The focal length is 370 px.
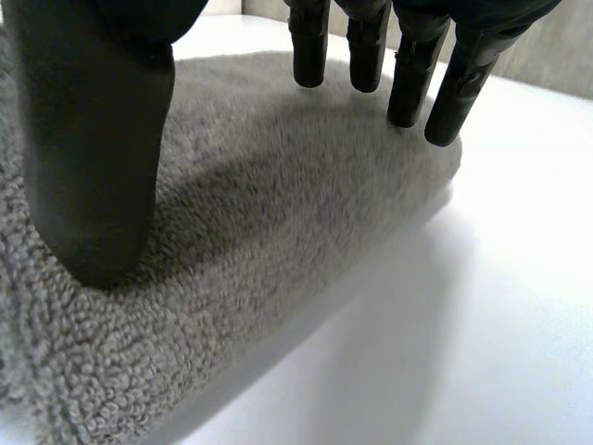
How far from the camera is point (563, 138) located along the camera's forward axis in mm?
351

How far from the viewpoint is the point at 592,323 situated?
0.15m

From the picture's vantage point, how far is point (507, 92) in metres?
0.48

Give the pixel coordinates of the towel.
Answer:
[277,232]

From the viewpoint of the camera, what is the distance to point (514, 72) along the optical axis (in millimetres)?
532

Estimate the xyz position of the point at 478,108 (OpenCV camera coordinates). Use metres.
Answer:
(0.206, -0.124, 0.404)

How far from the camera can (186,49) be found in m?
0.51

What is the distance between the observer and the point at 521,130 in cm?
35.9

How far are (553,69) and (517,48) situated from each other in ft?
0.19

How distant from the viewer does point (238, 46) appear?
548 millimetres

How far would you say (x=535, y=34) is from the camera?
50.0 cm

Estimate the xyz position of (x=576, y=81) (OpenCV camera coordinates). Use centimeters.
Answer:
(38.4, -18.7, 48.9)
